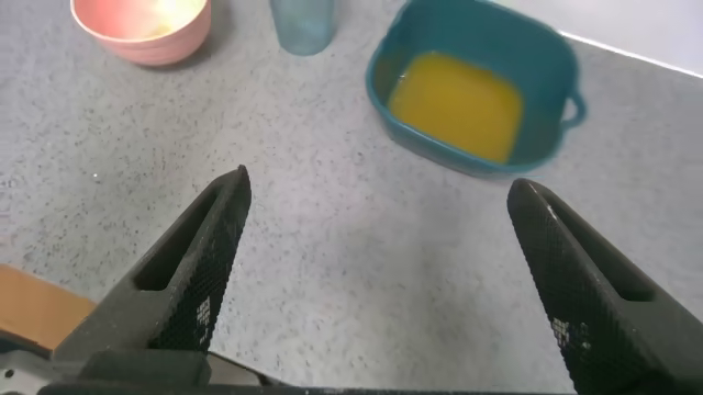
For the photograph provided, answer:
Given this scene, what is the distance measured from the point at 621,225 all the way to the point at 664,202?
0.230 feet

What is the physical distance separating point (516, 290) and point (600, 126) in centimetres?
25.7

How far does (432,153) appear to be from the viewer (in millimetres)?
382

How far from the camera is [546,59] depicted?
41.0 centimetres

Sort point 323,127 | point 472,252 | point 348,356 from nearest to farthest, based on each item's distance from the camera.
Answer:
point 348,356 < point 472,252 < point 323,127

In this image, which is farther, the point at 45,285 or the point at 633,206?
the point at 633,206

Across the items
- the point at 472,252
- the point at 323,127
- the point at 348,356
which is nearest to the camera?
the point at 348,356

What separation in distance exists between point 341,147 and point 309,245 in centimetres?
12.3

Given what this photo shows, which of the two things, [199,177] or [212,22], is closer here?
[199,177]

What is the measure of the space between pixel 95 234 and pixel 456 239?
0.379 metres

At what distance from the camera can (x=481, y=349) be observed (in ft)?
1.132

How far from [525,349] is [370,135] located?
0.922 feet

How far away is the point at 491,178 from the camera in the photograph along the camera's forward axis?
41.5cm

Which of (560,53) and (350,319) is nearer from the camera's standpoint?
(350,319)

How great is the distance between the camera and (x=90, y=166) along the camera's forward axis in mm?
391

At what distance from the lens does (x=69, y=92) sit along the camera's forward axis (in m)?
0.426

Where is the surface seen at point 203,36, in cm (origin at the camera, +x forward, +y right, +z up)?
(42.7, -17.5, 19.9)

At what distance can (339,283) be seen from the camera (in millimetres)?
361

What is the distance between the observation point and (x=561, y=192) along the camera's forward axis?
0.416 m

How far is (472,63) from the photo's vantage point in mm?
465

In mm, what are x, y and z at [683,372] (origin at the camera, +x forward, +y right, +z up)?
(61, 57, -29)

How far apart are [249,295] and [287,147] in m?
0.171

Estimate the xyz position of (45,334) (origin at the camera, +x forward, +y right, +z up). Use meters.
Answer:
(0.323, -0.278, -0.122)
